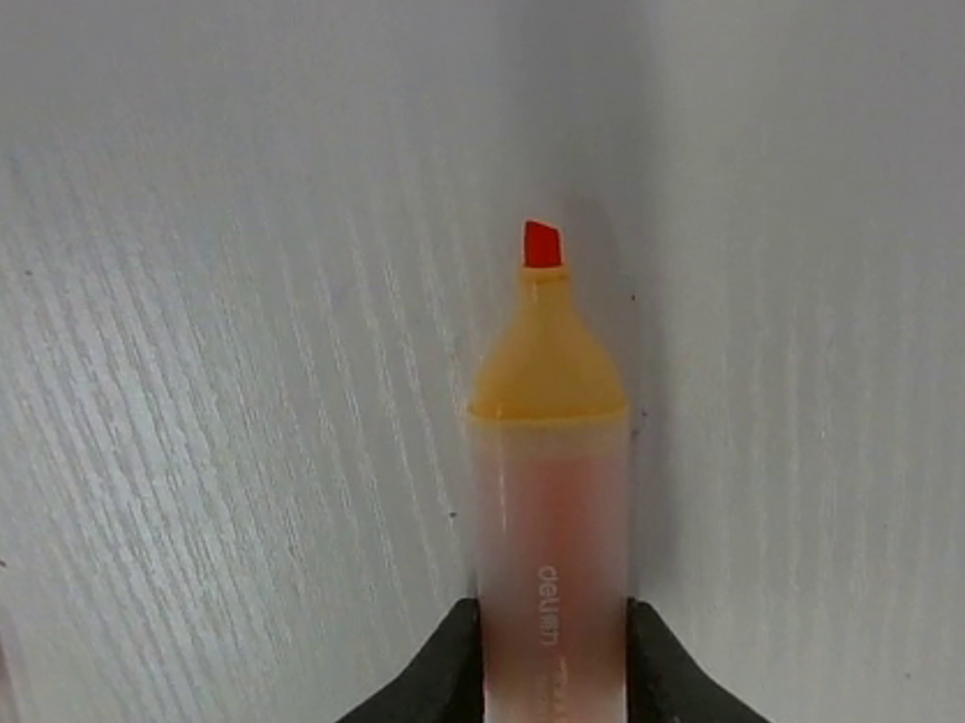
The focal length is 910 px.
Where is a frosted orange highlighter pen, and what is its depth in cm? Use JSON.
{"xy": [550, 412], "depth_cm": 12.8}
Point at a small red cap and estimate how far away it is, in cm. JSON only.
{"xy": [539, 239], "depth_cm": 12.8}
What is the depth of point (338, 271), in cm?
13.0
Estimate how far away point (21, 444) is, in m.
0.135
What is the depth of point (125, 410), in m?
0.134
